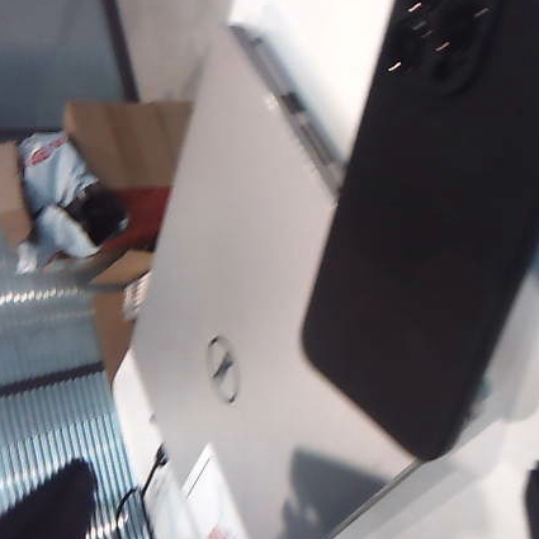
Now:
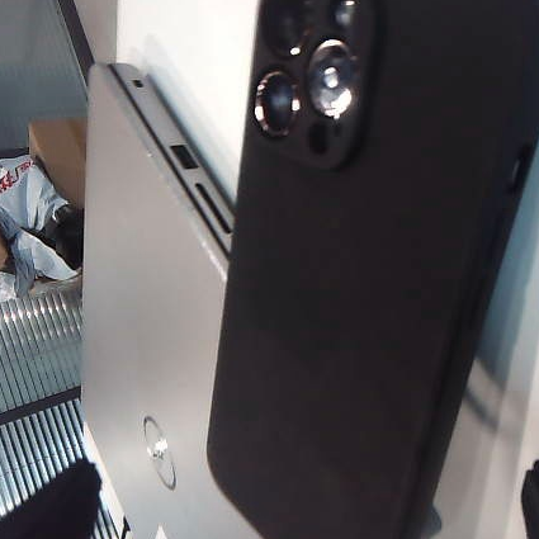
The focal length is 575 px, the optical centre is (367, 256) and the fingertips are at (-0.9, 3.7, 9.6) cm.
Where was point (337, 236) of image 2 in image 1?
[447, 146]
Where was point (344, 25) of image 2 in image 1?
out of view
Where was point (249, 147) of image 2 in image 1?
[376, 81]
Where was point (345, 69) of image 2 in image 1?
[472, 19]
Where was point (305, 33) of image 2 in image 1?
out of view
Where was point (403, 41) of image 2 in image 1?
out of view
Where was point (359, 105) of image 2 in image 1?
[481, 44]
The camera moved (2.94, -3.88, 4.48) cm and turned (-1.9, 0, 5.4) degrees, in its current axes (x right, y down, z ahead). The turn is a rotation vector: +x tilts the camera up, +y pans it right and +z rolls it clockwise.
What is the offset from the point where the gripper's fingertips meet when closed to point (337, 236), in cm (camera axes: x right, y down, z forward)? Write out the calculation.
In image 1: (447, 146)
Lens distortion: small
Corrected for the turn = (447, 146) rotated by (1.9, 0, -5.4) degrees = (436, 119)
Shift in y = 119 - 236 = -117 px
Pixels from centre = 119 - 256 = -137 px
Depth = (focal length · move down - pixels from centre · move ahead) / shift = (575 · (-3.88) - (-137) · 4.48) / (-117) = (-2231 - (-613.76)) / (-117) = -1617.24 / (-117) = 13.8 cm
Right of the camera = (x - centre x) · depth / focal length = (337 - 367) · 13.8 / 575 = -0.7 cm
Down from the camera = (y - centre y) · depth / focal length = (236 - 256) · 13.8 / 575 = -0.5 cm
Offset = (right, down, depth) - fingertips = (-0.7, -0.5, 13.8) - (-0.9, 3.7, 9.6) = (0.2, -4.2, 4.2) cm
If I closed now, would that point be between the fingertips? no
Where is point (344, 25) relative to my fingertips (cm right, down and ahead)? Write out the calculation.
In image 1: out of view, so can't triangulate
Depth by eye ≈ 12.6 cm
Right of the camera = (x - centre x) · depth / focal length = (344 - 367) · 12.6 / 575 = -0.5 cm
Down from the camera = (y - centre y) · depth / focal length = (25 - 256) · 12.6 / 575 = -5.1 cm
Offset = (right, down, depth) - fingertips = (-0.5, -5.1, 12.6) - (-0.9, 3.7, 9.6) = (0.4, -8.8, 3.0) cm
If I closed now, would that point be between the fingertips? no
